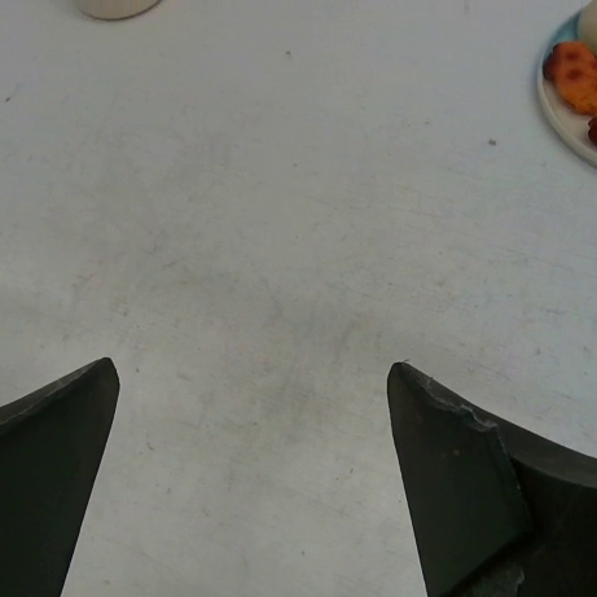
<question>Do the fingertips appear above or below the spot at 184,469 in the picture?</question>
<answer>above</answer>
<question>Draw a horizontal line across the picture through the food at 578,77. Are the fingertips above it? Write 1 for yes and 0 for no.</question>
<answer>0</answer>
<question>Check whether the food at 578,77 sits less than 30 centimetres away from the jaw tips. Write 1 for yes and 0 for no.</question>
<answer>0</answer>
